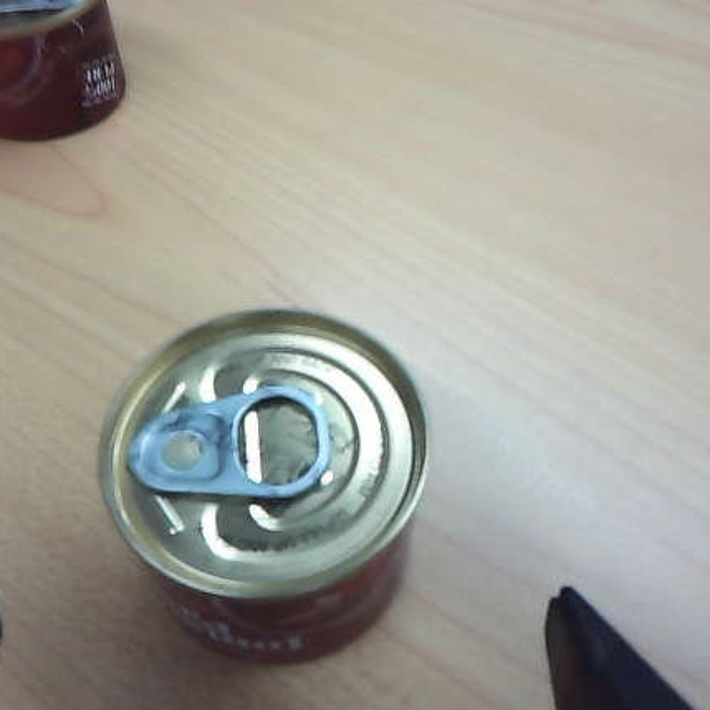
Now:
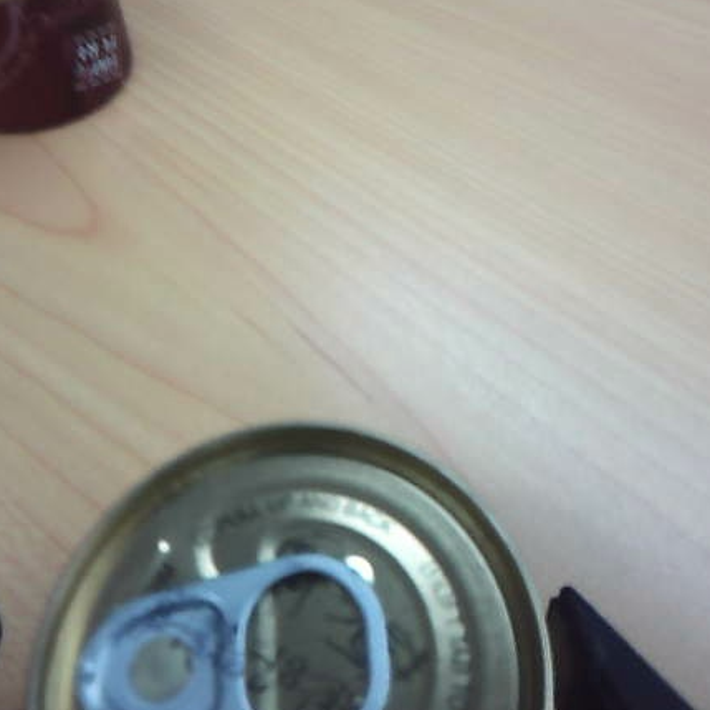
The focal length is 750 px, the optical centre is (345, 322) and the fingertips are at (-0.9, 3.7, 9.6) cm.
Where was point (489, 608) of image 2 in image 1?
[396, 415]
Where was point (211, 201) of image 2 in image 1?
[195, 191]
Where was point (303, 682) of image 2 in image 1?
[275, 457]
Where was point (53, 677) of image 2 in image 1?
[112, 457]
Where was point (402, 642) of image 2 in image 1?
[339, 434]
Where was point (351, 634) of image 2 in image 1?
[306, 431]
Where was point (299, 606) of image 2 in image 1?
[272, 416]
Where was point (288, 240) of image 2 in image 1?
[258, 219]
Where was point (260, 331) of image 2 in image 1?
[238, 285]
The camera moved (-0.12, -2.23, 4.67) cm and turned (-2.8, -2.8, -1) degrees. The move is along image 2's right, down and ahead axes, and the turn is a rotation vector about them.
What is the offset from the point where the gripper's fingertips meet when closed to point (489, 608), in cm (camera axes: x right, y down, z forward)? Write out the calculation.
In image 1: (396, 415)
Lens distortion: small
With the camera's turn undone = (396, 415) rotated by (2.8, 2.8, 1) degrees = (431, 379)
Disparity in y = 379 - 608 = -229 px
Pixels from centre = 379 - 322 = 57 px
Depth = (focal length * move down - pixels from centre * move ahead) / disparity = (750 * (-2.23) - 57 * 4.67) / (-229) = (-1672.5 - 266.19) / (-229) = -1938.69 / (-229) = 8.5 cm
Right of the camera = (x - centre x) * depth / focal length = (489 - 345) * 8.5 / 750 = 1.6 cm
Down from the camera = (y - centre y) * depth / focal length = (608 - 322) * 8.5 / 750 = 3.2 cm
Offset = (right, down, depth) - fingertips = (1.6, 3.2, 8.5) - (-0.9, 3.7, 9.6) = (2.5, -0.5, -1.1) cm
Would closing now pinch that exact spot? maybe
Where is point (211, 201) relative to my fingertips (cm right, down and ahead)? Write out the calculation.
In image 1: (195, 191)
Lens distortion: small
With the camera's turn undone = (195, 191) rotated by (2.8, 2.8, 1) degrees = (234, 152)
Disparity in y = 152 - 201 = -49 px
Pixels from centre = 152 - 322 = -170 px
Depth = (focal length * move down - pixels from centre * move ahead) / disparity = (750 * (-2.23) - (-170) * 4.67) / (-49) = (-1672.5 - (-793.9)) / (-49) = -878.6 / (-49) = 17.9 cm
Right of the camera = (x - centre x) * depth / focal length = (211 - 345) * 17.9 / 750 = -3.2 cm
Down from the camera = (y - centre y) * depth / focal length = (201 - 322) * 17.9 / 750 = -2.9 cm
Offset = (right, down, depth) - fingertips = (-3.2, -2.9, 17.9) - (-0.9, 3.7, 9.6) = (-2.3, -6.6, 8.3) cm
Would closing now pinch that exact spot? no
